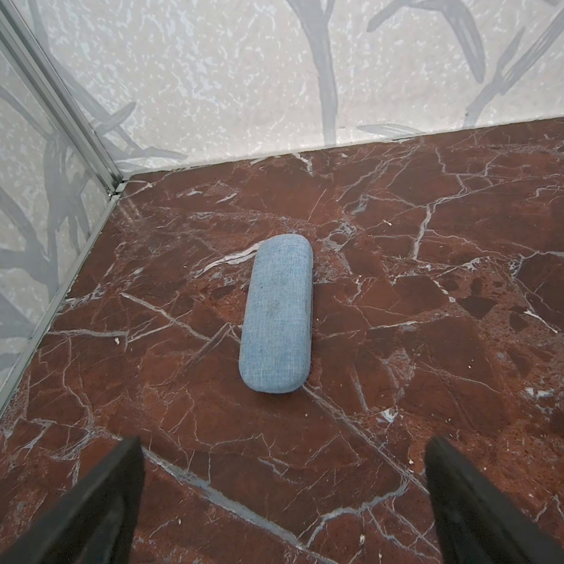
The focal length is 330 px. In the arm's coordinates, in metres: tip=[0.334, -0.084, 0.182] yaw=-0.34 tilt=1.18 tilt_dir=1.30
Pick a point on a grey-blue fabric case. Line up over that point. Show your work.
Grey-blue fabric case: at (277, 317)
Spot straight below the gripper: (325, 526)
Error right in the image ≈ -0.027 m
Error up in the image ≈ 0.137 m
Image right, in the arm's axes = (cos(yaw), sin(yaw)) = (cos(-0.34), sin(-0.34)) = (0.943, -0.333)
Image up, in the arm's axes = (-sin(yaw), cos(yaw)) = (0.333, 0.943)
Move = error right × image right + error up × image up = -0.027 × (0.943, -0.333) + 0.137 × (0.333, 0.943) = (0.020, 0.138) m
Target = tip + move = (0.334, -0.084) + (0.020, 0.138) = (0.354, 0.054) m
Length of the move = √(0.020² + 0.138²) = 0.139 m
Lined up before moving (within 0.02 m)? 0.139 ≥ 0.02, so no
